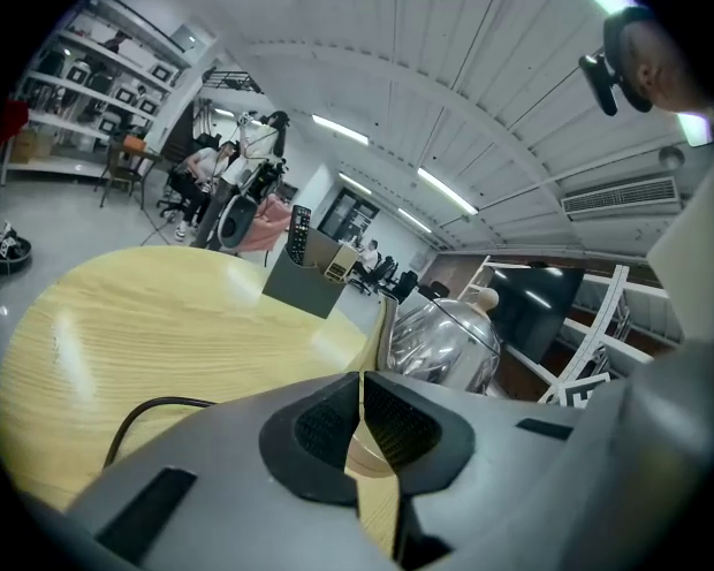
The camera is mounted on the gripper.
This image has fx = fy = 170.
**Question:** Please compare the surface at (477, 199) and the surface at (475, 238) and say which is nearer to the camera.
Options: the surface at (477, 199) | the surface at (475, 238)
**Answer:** the surface at (477, 199)

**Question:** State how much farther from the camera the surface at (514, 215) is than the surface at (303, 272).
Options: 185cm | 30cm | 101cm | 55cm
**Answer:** 185cm

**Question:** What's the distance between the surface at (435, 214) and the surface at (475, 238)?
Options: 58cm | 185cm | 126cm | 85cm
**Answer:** 126cm

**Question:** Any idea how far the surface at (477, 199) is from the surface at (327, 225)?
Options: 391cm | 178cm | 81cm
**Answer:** 391cm

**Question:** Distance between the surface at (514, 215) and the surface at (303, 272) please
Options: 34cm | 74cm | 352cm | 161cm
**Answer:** 352cm

